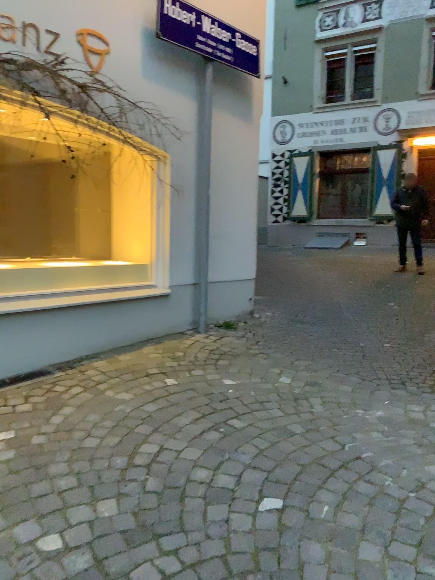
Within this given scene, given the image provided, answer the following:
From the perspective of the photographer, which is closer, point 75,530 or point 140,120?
point 75,530

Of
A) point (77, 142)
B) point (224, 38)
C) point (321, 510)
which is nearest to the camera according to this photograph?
point (321, 510)

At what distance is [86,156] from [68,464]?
84.7 inches

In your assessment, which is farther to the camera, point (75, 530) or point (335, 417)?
point (335, 417)

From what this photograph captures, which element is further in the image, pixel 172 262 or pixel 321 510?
pixel 172 262

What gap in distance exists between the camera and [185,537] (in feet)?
5.70

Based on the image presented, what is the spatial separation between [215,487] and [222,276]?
2.86 meters

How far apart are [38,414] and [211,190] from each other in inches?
103

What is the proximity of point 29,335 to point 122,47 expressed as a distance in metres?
2.20

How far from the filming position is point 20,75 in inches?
118

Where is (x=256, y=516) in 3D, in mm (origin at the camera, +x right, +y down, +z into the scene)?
(151, 894, 1844)

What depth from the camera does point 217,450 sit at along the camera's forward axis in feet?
7.58

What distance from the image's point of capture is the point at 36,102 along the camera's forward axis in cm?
309

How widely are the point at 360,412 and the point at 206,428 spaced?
945 millimetres

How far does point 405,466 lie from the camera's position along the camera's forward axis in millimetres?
2223

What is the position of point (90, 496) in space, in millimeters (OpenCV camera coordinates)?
(-508, 857, 1938)

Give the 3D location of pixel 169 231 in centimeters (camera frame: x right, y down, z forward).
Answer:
(-41, -46, 419)

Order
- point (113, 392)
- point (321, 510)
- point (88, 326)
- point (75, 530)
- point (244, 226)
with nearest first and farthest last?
point (75, 530), point (321, 510), point (113, 392), point (88, 326), point (244, 226)

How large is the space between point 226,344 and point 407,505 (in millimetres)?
2203

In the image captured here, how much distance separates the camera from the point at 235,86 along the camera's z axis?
467 centimetres

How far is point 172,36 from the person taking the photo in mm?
3756

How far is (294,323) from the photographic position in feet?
15.5

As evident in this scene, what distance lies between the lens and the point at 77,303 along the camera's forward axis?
350 cm
